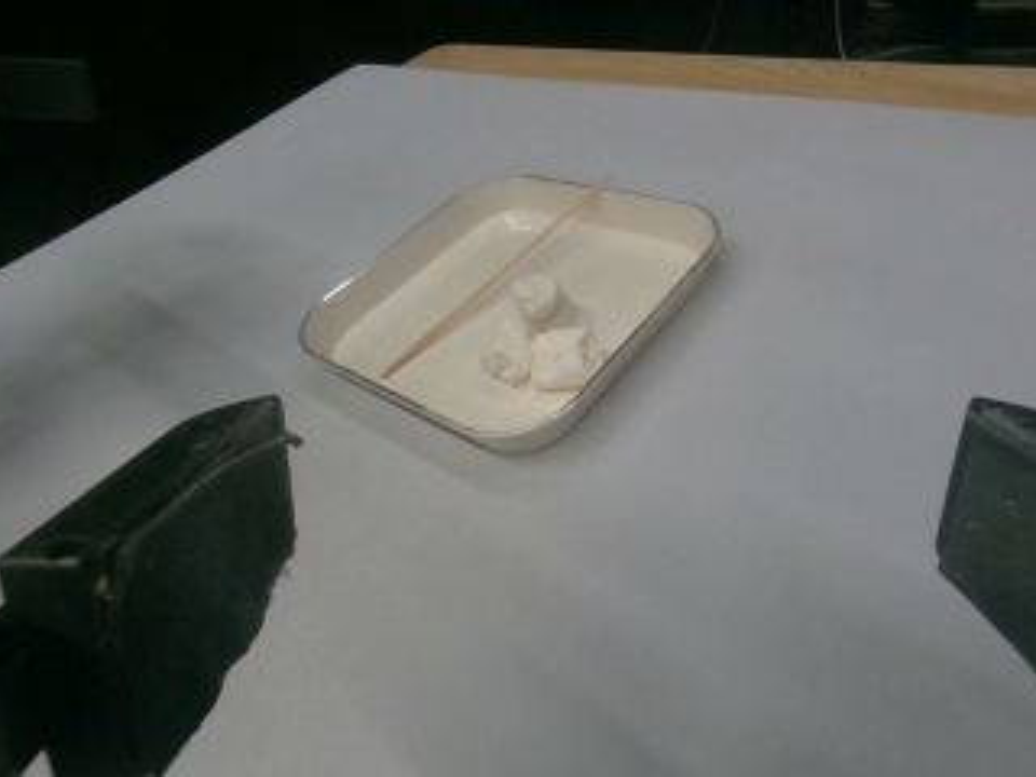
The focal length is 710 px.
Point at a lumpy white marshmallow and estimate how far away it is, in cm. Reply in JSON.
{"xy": [564, 348], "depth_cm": 26.5}
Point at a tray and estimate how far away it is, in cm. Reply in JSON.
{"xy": [626, 247], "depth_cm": 32.5}
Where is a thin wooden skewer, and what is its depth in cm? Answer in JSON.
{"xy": [441, 328], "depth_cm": 31.7}
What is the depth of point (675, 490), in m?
0.226
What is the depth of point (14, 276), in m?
0.480
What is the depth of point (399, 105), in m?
0.533
